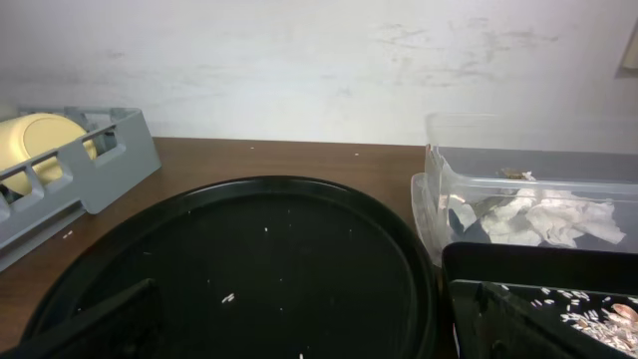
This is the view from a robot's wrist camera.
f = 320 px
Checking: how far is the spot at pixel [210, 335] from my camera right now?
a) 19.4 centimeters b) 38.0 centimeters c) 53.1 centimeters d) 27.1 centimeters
d
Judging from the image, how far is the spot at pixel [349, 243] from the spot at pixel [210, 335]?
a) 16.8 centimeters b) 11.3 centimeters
a
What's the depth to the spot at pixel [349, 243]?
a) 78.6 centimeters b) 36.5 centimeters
b
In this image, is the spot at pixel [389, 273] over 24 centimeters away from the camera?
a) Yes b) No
a
